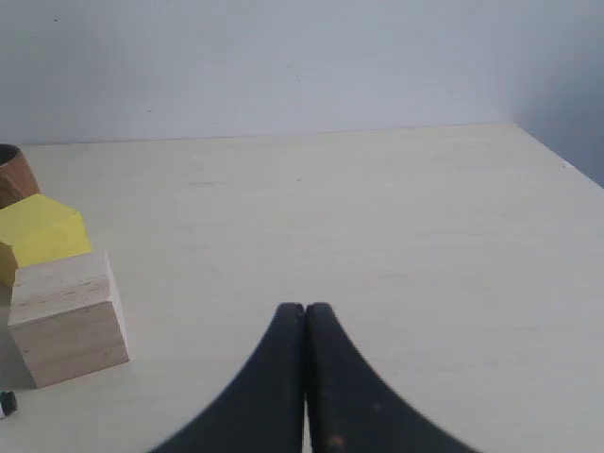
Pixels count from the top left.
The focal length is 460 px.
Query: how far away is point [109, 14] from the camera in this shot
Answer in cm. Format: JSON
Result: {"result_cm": 56.8}
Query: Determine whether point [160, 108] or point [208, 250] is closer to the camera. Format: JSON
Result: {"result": "point [208, 250]"}
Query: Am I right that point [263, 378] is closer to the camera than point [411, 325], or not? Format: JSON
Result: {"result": true}
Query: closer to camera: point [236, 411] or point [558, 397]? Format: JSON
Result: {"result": "point [236, 411]"}
